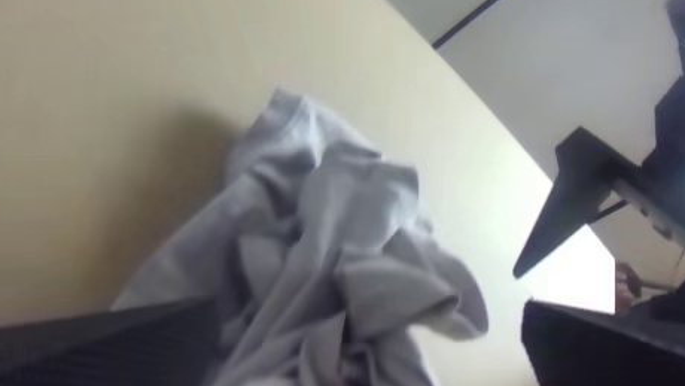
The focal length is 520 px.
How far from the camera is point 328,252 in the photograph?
0.904ft

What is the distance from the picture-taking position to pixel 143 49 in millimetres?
344

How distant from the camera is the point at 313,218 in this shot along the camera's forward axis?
0.289 metres

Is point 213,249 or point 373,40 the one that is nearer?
point 213,249

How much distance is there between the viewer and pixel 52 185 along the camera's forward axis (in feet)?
0.858

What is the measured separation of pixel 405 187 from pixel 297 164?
0.071 metres

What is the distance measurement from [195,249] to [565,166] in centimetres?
22.5

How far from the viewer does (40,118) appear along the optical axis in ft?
0.892

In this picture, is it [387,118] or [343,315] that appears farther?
[387,118]

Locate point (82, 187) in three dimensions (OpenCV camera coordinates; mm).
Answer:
(-152, -3, 274)

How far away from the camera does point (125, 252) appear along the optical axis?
0.274m

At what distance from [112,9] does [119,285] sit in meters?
0.208

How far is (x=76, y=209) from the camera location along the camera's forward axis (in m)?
0.266

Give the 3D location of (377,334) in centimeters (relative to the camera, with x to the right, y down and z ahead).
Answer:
(1.7, 7.0, 24.8)

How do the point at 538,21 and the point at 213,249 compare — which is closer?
the point at 213,249

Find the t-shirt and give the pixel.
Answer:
(307, 368)

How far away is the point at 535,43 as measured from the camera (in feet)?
4.073

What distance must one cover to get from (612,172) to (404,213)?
0.132 metres
